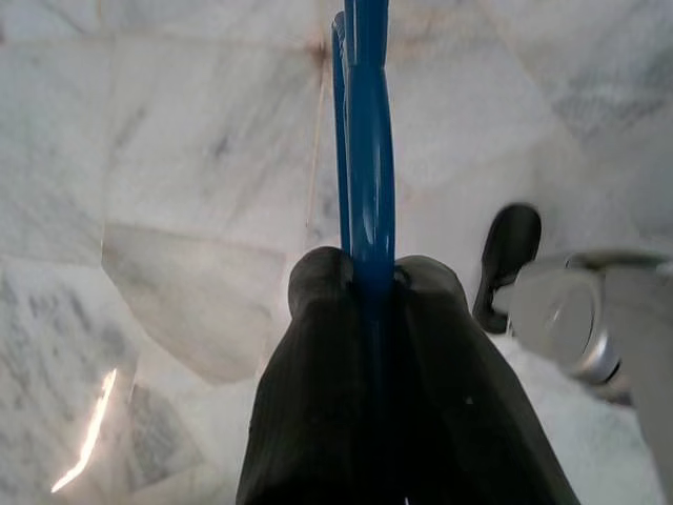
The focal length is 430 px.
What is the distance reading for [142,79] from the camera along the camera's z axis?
712mm

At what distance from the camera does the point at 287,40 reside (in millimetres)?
646

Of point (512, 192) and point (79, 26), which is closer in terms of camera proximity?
point (512, 192)

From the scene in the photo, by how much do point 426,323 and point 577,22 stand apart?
0.671 meters

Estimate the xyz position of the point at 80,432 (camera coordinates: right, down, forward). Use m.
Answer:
(-0.519, 0.358, 0.846)

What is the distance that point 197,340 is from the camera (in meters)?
0.757

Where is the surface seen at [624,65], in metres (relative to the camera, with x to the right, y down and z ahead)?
(0.377, -0.250, 0.574)

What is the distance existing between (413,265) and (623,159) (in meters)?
0.636

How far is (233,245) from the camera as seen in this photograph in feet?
2.327

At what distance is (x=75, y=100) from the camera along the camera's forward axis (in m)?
0.746

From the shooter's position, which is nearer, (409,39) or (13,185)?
(409,39)

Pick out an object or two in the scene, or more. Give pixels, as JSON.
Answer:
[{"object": "blue hanger", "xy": [363, 126]}]

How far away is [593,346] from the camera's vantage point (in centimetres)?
27.3

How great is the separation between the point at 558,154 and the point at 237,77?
1.615 feet

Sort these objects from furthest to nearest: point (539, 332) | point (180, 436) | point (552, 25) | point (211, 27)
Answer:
1. point (180, 436)
2. point (211, 27)
3. point (552, 25)
4. point (539, 332)

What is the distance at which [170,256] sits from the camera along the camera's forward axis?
0.735m

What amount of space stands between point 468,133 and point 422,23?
0.548ft

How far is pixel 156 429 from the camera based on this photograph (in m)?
0.804
